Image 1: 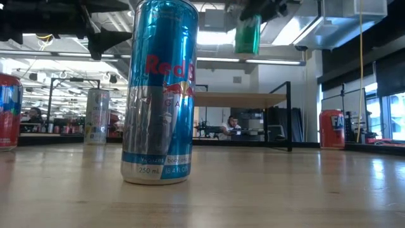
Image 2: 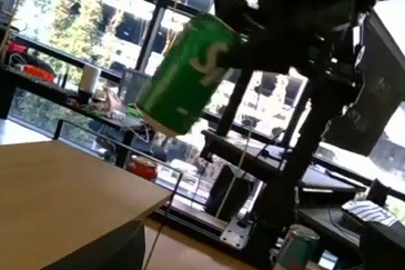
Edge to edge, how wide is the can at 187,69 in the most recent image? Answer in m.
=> 0.060m
